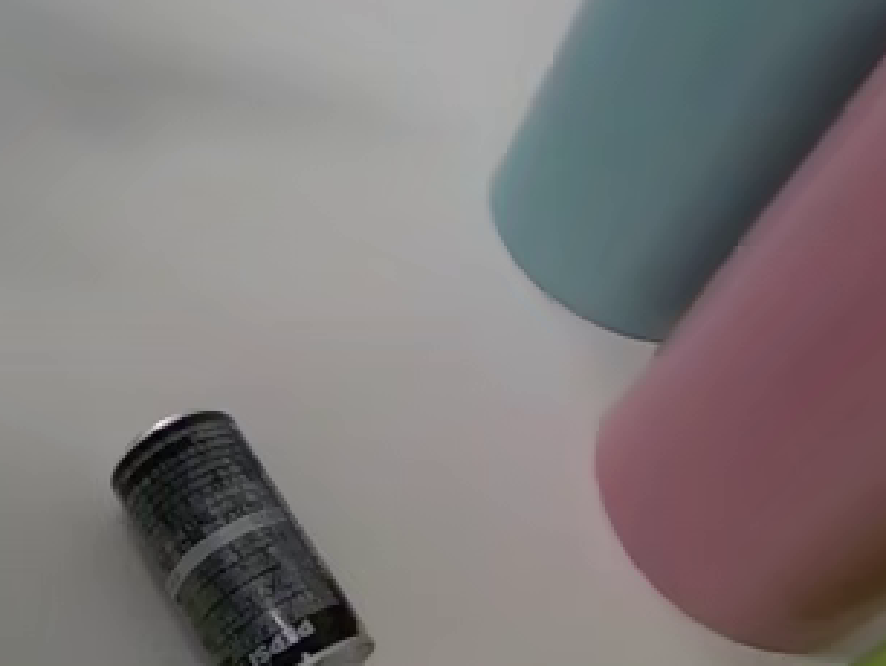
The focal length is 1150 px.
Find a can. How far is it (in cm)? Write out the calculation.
Location: (235, 563)
Edge pixels: (168, 601), (297, 523)
Span in pixels = sqrt((297 - 168)**2 + (601 - 523)**2) = 151 px
Real span ~ 5.2 cm
Distance from the camera = focal length * real span / span in pixels = 1150 * 5.2 / 151 = 39.6 cm
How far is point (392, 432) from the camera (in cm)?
49.6
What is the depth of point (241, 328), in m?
0.503
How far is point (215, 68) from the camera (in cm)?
59.9
